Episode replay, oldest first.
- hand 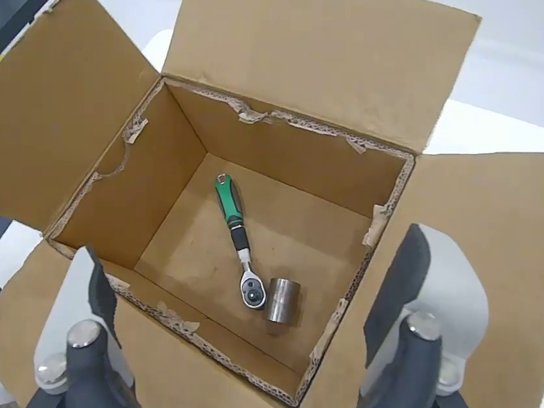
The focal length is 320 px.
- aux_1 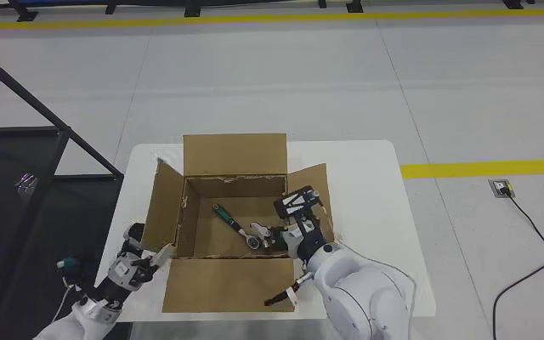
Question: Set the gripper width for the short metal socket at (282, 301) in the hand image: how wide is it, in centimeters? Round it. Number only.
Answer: 4

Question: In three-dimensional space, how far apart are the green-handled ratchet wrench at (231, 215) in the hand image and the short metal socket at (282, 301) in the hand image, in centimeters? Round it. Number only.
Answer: 13

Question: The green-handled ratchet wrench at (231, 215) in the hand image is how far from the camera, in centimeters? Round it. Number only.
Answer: 43

